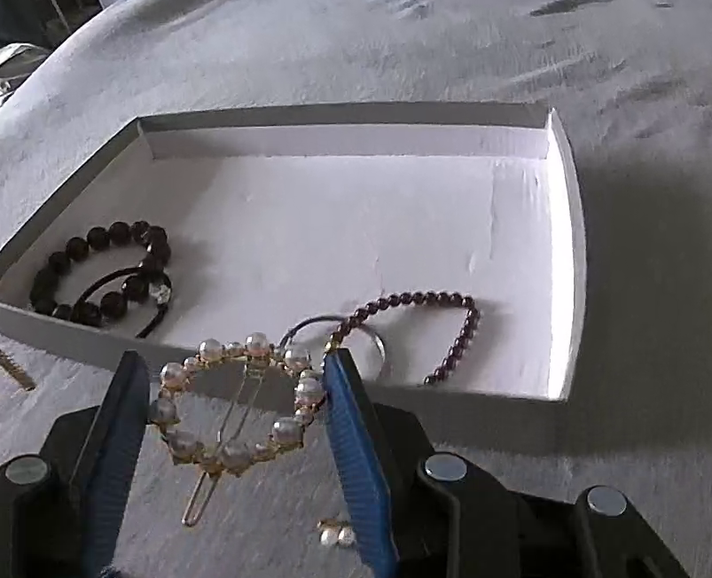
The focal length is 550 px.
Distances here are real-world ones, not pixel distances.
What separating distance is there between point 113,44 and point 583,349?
25.02 inches

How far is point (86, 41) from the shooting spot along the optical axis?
0.601 metres

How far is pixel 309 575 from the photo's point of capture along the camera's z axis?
0.168m

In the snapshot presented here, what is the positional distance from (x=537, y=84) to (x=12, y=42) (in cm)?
192.2

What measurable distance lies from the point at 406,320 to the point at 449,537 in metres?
0.175

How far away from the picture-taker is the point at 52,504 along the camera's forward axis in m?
0.067

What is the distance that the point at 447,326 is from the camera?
23.8cm

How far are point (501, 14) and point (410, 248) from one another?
1.214ft

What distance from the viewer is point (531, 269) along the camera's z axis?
0.832 ft

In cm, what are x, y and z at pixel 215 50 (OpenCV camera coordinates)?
(-14.8, -26.3, 54.6)

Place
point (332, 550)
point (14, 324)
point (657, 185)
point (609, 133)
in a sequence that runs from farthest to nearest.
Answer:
point (609, 133), point (657, 185), point (14, 324), point (332, 550)

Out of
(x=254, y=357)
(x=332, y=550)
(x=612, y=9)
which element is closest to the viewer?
(x=254, y=357)

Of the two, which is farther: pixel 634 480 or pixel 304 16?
pixel 304 16

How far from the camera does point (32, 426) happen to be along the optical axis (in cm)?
22.0

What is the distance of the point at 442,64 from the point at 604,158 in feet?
0.608

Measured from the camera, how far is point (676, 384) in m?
0.199

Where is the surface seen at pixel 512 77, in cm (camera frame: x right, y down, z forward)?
(13.4, -16.4, 40.8)

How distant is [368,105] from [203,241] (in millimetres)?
128

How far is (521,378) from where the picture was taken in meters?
0.214

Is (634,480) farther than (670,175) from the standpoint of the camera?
No

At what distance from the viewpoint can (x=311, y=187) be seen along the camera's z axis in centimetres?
32.5

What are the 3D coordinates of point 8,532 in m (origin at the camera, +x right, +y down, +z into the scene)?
(-0.043, 0.034, 0.056)

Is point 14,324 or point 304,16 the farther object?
point 304,16
